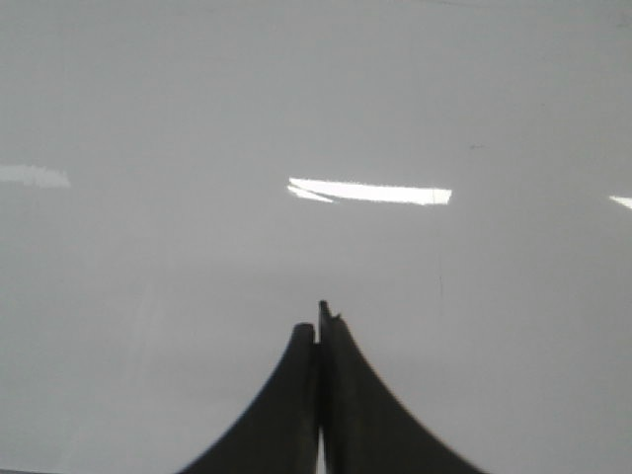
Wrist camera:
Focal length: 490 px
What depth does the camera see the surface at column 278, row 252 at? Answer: Around 35.0cm
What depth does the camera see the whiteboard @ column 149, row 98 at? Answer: Around 35.2cm
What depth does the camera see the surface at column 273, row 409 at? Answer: Around 7.7cm
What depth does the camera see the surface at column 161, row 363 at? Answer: Around 35.4cm
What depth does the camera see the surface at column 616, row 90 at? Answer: Around 33.7cm
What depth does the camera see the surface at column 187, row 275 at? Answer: Around 35.3cm
